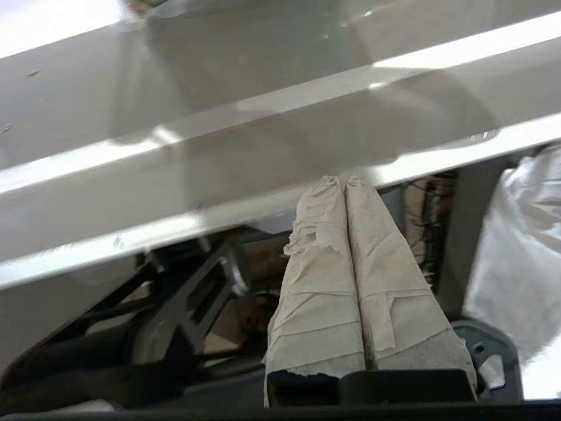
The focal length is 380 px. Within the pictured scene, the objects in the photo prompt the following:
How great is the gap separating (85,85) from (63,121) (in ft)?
0.109

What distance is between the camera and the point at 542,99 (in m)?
0.178

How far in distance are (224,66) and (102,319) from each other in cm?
40.5

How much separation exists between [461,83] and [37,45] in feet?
1.068

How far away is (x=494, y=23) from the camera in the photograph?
0.197m

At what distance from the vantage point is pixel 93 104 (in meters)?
0.265

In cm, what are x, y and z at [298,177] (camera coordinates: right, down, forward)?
(0.9, -1.7, 19.5)

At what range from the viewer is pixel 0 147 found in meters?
0.265

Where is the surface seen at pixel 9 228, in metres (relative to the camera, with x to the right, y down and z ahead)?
(-0.159, 0.011, 0.232)

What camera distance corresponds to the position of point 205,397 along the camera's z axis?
0.921 ft

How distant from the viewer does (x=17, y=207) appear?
23.9cm

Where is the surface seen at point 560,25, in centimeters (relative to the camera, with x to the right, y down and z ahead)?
(15.0, -9.9, 18.9)

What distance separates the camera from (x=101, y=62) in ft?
0.940

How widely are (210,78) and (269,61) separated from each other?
41 millimetres

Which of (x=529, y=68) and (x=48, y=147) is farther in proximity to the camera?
(x=48, y=147)

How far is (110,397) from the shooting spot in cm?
31.3

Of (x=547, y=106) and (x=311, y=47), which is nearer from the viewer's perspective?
(x=547, y=106)

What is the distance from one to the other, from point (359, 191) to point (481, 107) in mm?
115

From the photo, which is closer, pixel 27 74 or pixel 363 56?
pixel 363 56

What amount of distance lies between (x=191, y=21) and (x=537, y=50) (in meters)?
0.230

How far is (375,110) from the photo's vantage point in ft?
0.662
